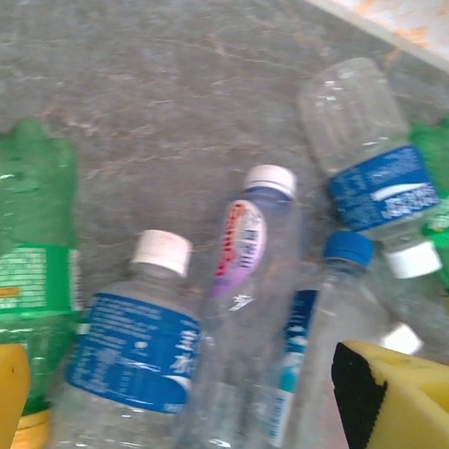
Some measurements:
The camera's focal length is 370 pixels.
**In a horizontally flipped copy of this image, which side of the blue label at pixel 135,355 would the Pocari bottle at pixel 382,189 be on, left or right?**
left

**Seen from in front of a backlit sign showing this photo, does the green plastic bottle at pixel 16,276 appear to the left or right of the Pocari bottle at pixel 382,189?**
left

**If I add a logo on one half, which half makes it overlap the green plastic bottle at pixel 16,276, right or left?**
left

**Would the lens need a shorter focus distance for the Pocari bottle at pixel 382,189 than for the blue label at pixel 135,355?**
no

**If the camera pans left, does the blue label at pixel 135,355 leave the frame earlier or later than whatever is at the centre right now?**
later

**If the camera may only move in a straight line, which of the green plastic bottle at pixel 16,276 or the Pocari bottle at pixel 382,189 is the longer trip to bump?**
the Pocari bottle

